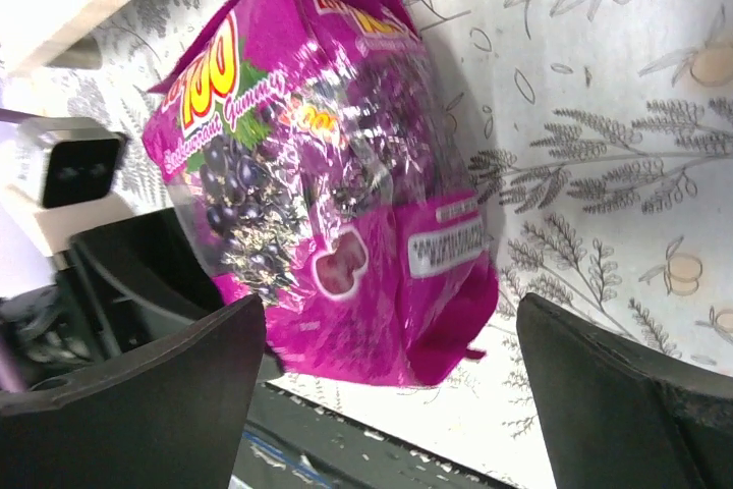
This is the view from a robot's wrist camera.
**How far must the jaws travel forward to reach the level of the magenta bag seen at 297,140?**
39 mm.

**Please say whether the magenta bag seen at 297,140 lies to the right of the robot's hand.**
No.

